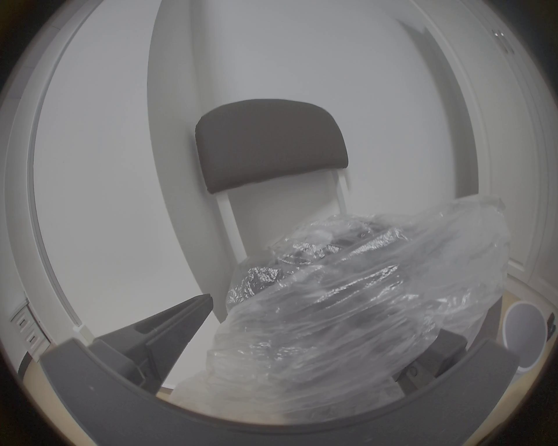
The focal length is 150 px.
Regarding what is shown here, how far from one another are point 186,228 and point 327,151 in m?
0.360

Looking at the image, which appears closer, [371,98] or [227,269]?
[227,269]

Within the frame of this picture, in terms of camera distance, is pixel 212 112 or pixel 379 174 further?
pixel 379 174

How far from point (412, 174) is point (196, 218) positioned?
0.778m

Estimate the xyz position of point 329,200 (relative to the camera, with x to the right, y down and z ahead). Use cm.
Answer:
(16.0, -7.4, 46.2)

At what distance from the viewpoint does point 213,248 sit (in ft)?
0.886

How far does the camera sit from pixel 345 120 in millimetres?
413

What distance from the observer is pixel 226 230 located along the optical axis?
1.001 feet

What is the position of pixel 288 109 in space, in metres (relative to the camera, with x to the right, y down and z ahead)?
(0.023, -0.280, 0.312)

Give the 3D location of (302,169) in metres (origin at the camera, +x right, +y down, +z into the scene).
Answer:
(0.054, -0.128, 0.339)

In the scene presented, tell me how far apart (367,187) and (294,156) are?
1.043ft

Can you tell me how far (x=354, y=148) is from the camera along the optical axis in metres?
0.439

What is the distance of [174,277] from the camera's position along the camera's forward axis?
7.00 inches

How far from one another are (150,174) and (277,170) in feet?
0.773

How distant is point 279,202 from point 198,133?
278 millimetres

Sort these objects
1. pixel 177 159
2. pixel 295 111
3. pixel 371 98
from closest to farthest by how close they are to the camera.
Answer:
1. pixel 177 159
2. pixel 295 111
3. pixel 371 98

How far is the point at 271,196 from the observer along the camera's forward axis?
43.7 cm

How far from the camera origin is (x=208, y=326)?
203mm

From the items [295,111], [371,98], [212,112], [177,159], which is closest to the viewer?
[177,159]

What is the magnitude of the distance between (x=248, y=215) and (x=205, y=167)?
0.202 meters

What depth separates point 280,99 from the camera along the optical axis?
0.310 metres

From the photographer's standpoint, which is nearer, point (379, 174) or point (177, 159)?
point (177, 159)

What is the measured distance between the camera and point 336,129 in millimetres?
369
